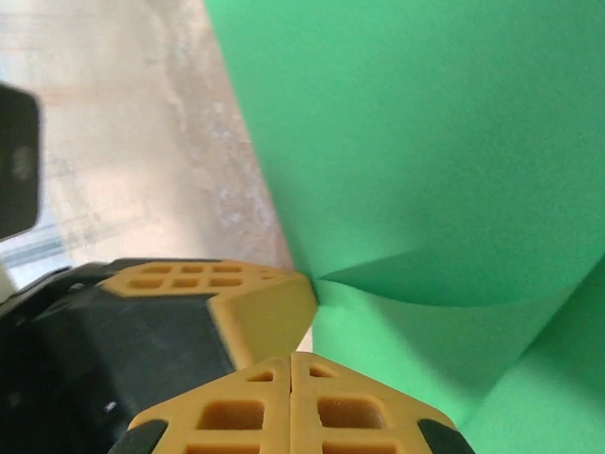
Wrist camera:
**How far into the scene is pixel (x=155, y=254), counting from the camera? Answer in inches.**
Somewhere near 10.2 inches.

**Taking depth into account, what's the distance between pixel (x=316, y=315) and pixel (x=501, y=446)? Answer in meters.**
Looks like 0.065 meters.

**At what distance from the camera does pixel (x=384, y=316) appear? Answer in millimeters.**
Approximately 115 millimeters.

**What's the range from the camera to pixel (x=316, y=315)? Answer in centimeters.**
Roughly 14.2 centimeters from the viewpoint.

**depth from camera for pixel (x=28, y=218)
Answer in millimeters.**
The depth is 121 millimeters.

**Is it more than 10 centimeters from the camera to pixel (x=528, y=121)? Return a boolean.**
False

